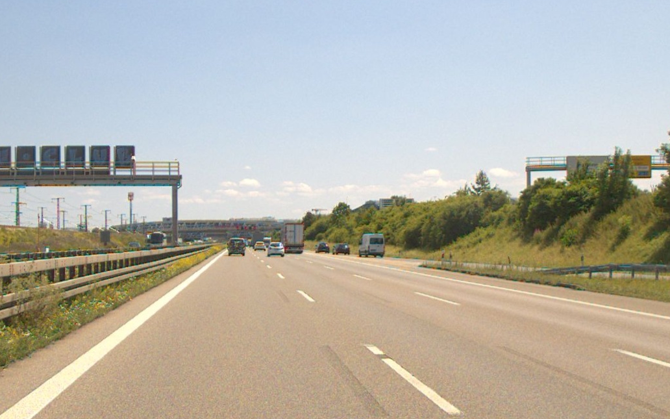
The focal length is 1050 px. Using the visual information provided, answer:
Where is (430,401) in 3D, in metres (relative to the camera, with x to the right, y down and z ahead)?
(0.93, 1.78, 10.21)

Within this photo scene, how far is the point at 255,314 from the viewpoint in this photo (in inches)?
872

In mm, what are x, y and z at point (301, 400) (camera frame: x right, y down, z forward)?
(-328, 1764, 10140)

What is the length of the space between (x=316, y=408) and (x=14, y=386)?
3.29 metres

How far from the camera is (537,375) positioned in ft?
40.9

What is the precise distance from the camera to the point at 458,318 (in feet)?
70.6

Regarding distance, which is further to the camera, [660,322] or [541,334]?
[660,322]

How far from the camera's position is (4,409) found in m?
9.28

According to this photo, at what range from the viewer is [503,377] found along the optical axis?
1217 centimetres

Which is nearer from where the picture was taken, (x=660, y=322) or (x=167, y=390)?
(x=167, y=390)

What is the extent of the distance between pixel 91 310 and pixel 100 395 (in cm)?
971

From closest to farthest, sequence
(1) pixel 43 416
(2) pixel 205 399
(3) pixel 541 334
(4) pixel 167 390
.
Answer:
(1) pixel 43 416
(2) pixel 205 399
(4) pixel 167 390
(3) pixel 541 334

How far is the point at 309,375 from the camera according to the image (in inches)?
475

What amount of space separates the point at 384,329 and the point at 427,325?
1264mm

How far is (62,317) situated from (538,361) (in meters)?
7.37

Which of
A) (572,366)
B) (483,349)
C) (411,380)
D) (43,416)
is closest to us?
(43,416)

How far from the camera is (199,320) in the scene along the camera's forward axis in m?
19.9

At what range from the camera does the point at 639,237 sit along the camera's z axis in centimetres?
7268

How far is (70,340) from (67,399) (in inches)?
239

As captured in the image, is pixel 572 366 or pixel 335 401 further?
pixel 572 366

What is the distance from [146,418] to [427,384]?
3595 mm

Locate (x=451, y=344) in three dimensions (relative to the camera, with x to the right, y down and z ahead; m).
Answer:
(1.76, 1.95, 15.98)

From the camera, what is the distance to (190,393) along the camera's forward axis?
1040 centimetres
